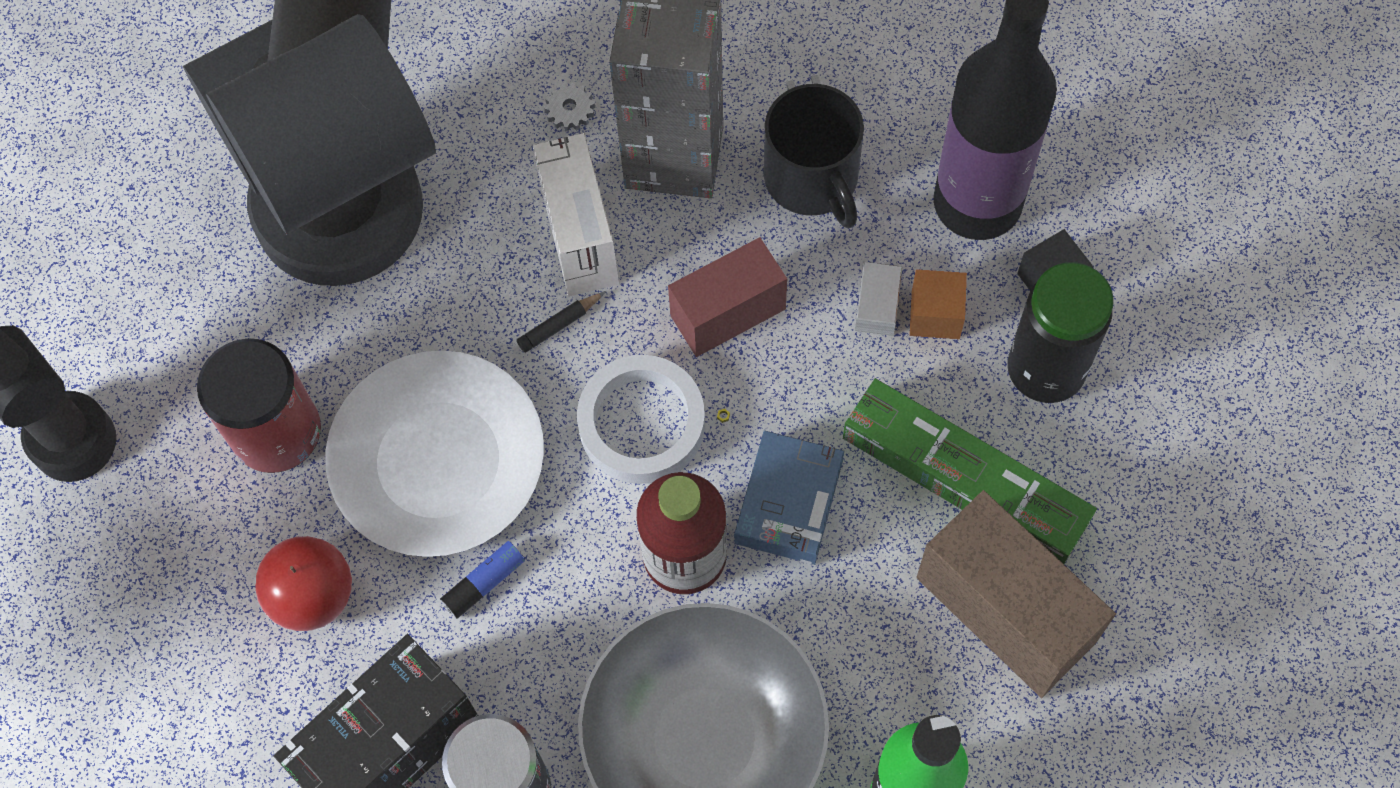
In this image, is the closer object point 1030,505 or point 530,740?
point 530,740

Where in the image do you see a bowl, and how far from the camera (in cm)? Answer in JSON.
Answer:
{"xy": [703, 705], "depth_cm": 147.3}

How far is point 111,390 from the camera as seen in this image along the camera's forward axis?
1583 millimetres

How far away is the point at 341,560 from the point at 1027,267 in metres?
0.599

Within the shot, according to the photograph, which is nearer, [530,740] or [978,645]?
[530,740]

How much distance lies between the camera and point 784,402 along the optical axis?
1.568 metres

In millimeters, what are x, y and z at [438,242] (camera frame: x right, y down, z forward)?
(-221, -128, 1627)

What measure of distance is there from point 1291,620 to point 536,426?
60.9 centimetres

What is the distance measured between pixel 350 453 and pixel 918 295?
474 mm

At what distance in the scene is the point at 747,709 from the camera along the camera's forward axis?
1471mm

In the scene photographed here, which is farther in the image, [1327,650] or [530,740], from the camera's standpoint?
[1327,650]

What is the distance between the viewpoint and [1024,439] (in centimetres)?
155.2

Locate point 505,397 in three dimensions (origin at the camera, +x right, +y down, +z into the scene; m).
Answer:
(-0.157, 0.003, 1.557)

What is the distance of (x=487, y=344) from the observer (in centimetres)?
159.2

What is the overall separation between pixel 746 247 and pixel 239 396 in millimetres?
415

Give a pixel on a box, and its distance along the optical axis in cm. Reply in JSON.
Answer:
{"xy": [1013, 593], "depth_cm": 141.1}

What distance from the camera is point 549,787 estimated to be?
1439 mm

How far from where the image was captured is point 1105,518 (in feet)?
5.007

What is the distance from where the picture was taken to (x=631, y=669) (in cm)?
146.4
